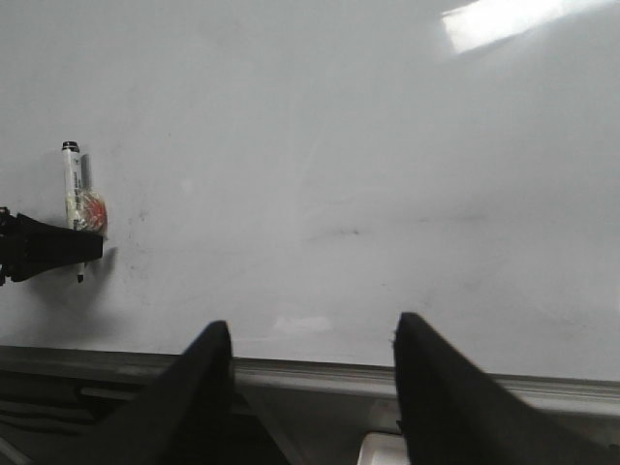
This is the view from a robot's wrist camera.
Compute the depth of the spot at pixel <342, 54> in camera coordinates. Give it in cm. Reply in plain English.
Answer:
The distance between the lens and the spot at pixel <342, 54> is 34.4 cm.
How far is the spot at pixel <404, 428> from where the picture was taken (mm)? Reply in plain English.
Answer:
The spot at pixel <404, 428> lies at roughly 108 mm from the camera.
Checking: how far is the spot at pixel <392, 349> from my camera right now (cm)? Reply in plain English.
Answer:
The depth of the spot at pixel <392, 349> is 31.7 cm.
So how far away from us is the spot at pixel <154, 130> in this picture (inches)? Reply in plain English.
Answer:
The distance between the lens and the spot at pixel <154, 130> is 17.3 in.
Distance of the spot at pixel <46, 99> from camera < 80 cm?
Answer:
yes
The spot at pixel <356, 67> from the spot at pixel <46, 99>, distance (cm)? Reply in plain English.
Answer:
Straight-line distance, the spot at pixel <356, 67> to the spot at pixel <46, 99>: 37.2 cm.
